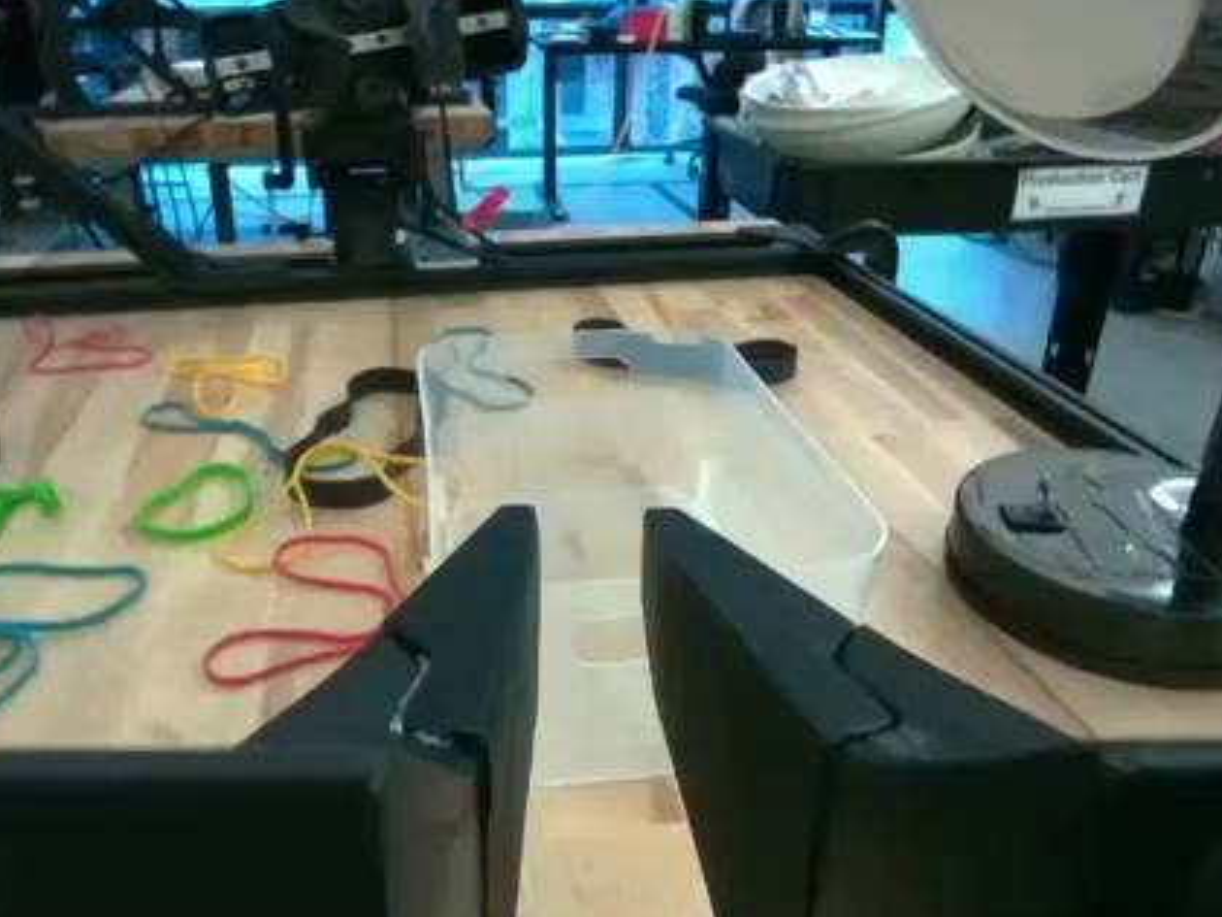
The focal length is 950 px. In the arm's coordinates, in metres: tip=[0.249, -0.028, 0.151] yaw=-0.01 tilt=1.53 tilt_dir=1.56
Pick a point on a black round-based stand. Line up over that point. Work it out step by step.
Black round-based stand: at (1069, 563)
Going straight down, the gripper lands: below the picture
Gap right in the picture ≈ 0.187 m
Gap up in the picture ≈ 0.205 m
Picture right, in the arm's axes = (cos(yaw), sin(yaw)) = (cos(-0.01), sin(-0.01)) = (1.000, -0.010)
Picture up, in the arm's axes = (-sin(yaw), cos(yaw)) = (0.010, 1.000)
Move = gap right * picture right + gap up * picture up = 0.187 * (1.000, -0.010) + 0.205 * (0.010, 1.000) = (0.189, 0.203) m
Target = tip + move = (0.249, -0.028) + (0.189, 0.203) = (0.438, 0.175) m
Length of the move = sqrt(0.189^2 + 0.203^2) = 0.277 m
Already lined up (within 0.02 m)? 0.277 >= 0.02, so no
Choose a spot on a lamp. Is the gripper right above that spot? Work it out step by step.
Lamp: at (1121, 7)
Going straight down, the gripper lands: below the picture
Gap right in the picture ≈ 0.143 m
Gap up in the picture ≈ 0.161 m
Picture right, in the arm's axes = (cos(yaw), sin(yaw)) = (cos(-0.01), sin(-0.01)) = (1.000, -0.010)
Picture up, in the arm's axes = (-sin(yaw), cos(yaw)) = (0.010, 1.000)
Move = gap right * picture right + gap up * picture up = 0.143 * (1.000, -0.010) + 0.161 * (0.010, 1.000) = (0.145, 0.160) m
Target = tip + move = (0.249, -0.028) + (0.145, 0.160) = (0.394, 0.132) m
Length of the move = sqrt(0.145^2 + 0.160^2) = 0.216 m
Lined up (within 0.02 m)? 0.216 >= 0.02, so no
